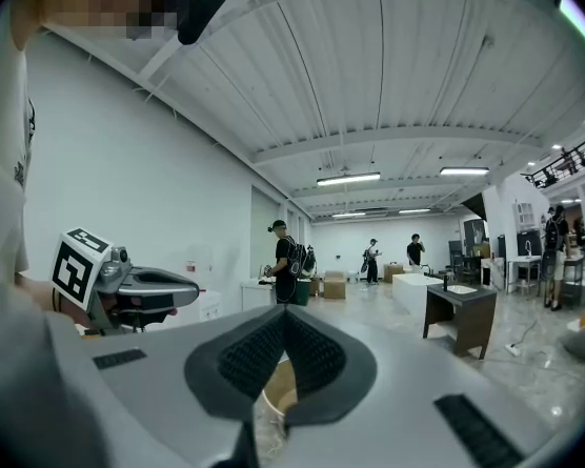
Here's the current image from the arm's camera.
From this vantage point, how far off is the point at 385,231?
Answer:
~5532 mm
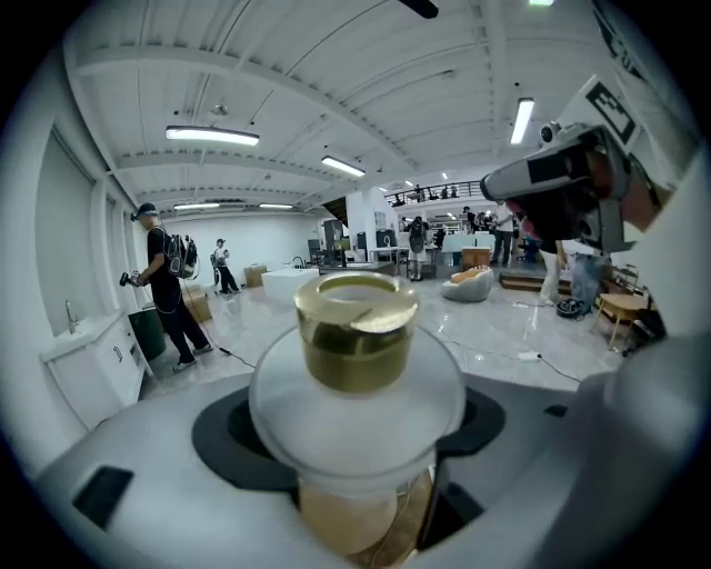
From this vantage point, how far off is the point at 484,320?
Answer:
~1843 mm
